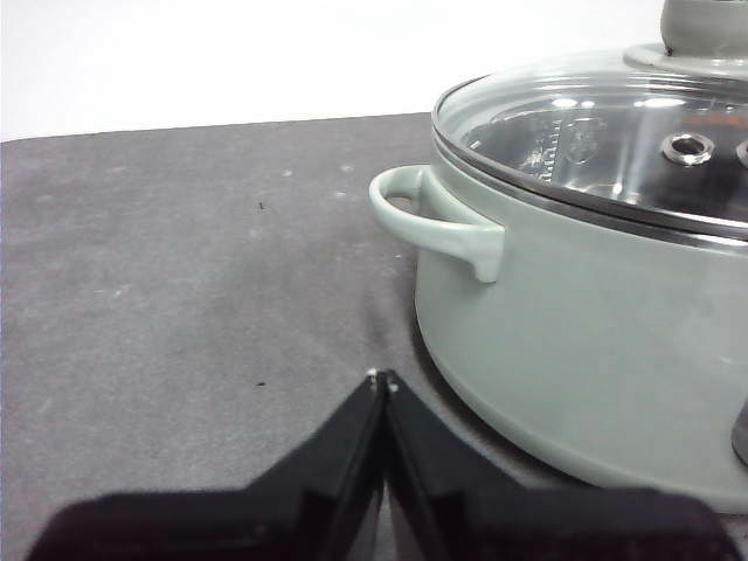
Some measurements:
find the forward offset of the pot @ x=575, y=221 from the fingertips along the approach axis
Answer: Close to 5.6 centimetres.
Aligning with the pot. Lateral correction? Vertical correction?
Answer: 6.3 centimetres right and 2.9 centimetres up, roughly.
